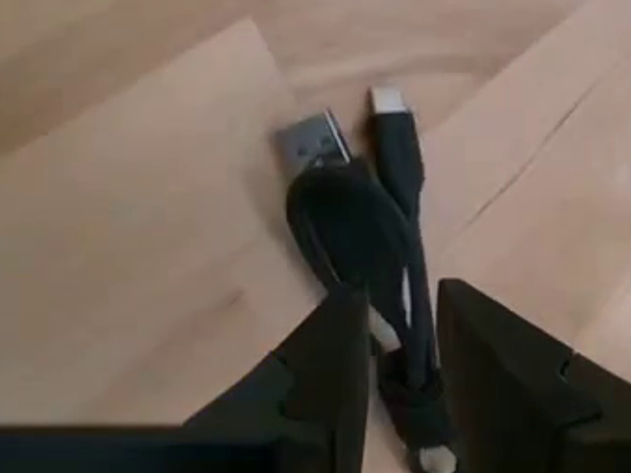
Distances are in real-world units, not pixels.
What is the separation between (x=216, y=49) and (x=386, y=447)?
10.9 centimetres

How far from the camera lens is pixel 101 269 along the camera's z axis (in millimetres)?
119

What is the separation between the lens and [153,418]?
0.421ft

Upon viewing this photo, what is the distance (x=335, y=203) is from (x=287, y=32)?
0.039 metres

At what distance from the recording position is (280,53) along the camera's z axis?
131mm

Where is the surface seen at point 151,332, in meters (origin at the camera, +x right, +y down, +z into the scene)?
(-0.033, 0.019, 0.126)

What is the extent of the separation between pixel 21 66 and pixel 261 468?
96 mm

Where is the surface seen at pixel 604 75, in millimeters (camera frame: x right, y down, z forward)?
(95, -53, 190)

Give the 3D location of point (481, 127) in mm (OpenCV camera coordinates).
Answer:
(46, -30, 164)

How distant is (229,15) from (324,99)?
28 millimetres

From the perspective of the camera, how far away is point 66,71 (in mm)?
110

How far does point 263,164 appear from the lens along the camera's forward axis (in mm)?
133

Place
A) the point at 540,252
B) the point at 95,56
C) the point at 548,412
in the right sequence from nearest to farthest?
the point at 548,412
the point at 95,56
the point at 540,252

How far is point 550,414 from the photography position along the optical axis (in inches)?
2.37

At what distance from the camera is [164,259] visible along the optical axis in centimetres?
12.5

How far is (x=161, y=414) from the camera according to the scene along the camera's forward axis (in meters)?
0.129

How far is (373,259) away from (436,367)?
3.4 cm

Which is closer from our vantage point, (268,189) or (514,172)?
(268,189)

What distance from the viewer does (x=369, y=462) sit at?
160 millimetres

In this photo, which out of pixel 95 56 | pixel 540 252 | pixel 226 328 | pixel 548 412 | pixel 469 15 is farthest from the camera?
pixel 540 252

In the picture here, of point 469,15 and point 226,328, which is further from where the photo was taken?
point 469,15

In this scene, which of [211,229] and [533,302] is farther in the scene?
[533,302]

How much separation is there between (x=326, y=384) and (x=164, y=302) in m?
0.066
